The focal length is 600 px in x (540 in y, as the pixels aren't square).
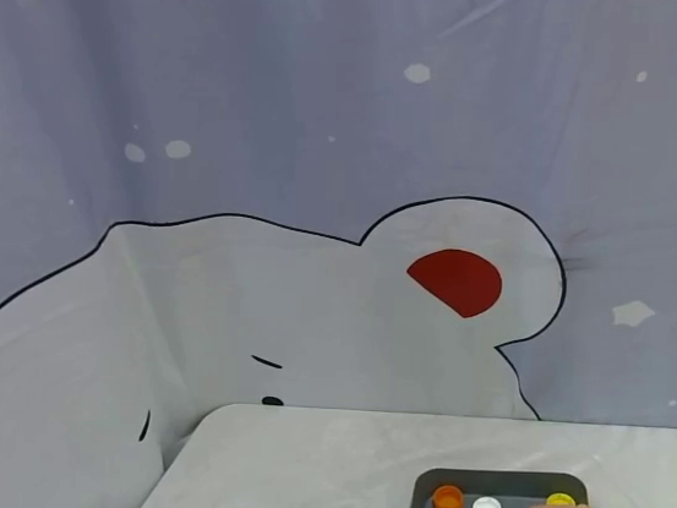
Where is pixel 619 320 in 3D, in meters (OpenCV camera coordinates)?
(0.316, 0.081, 0.631)

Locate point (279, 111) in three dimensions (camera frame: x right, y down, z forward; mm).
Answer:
(-53, -149, 628)

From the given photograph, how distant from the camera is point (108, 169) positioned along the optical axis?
69.3cm

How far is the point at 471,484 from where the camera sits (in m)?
0.633

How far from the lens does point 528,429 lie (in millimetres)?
742

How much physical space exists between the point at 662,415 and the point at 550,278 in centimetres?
27.6

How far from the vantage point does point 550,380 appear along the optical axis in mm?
703

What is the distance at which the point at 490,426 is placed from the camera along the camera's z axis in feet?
2.490

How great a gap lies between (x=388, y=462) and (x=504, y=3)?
0.551m

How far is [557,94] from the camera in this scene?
53.1cm

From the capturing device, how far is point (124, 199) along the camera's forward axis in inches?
27.92

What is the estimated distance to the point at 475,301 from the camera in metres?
0.673

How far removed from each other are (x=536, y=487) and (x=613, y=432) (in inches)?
6.53

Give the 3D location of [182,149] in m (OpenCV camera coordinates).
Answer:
(-0.153, -0.113, 0.669)

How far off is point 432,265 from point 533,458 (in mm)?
286

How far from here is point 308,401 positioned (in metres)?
0.840

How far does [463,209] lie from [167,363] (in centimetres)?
43.5
